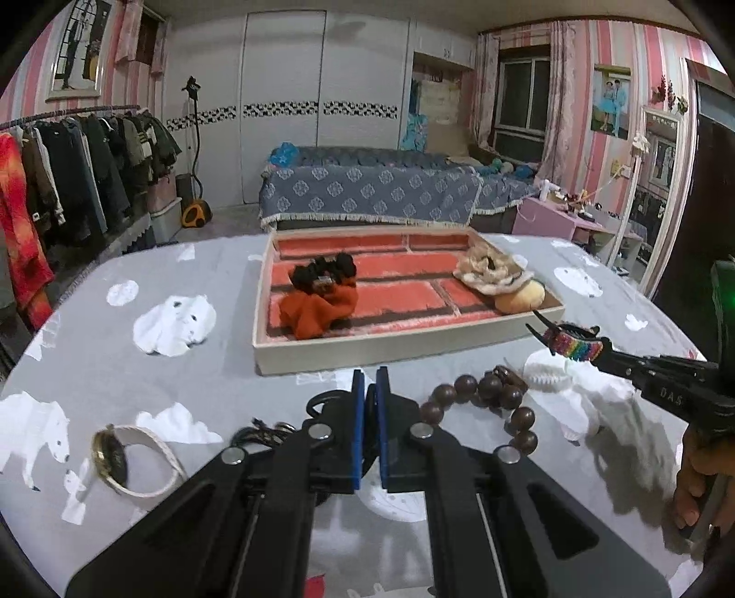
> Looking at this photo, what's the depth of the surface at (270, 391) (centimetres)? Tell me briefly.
Roughly 20.8 cm.
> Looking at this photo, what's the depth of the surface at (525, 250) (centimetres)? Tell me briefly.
Roughly 48.0 cm.
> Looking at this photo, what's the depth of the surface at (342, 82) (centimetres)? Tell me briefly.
Roughly 256.1 cm.
